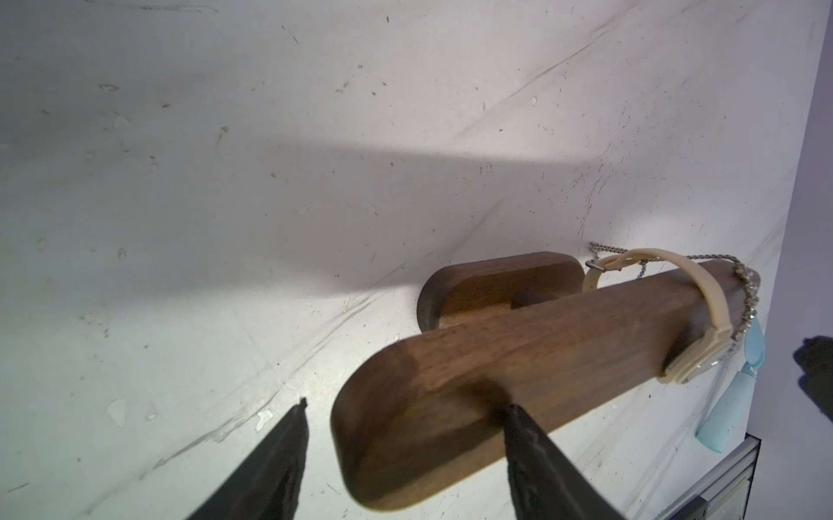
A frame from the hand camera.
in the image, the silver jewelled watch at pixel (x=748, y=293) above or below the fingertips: above
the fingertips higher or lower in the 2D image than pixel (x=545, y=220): lower
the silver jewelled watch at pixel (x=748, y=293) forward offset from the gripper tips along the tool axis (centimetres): 7.3
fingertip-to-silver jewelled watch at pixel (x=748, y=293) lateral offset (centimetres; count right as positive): 18.8
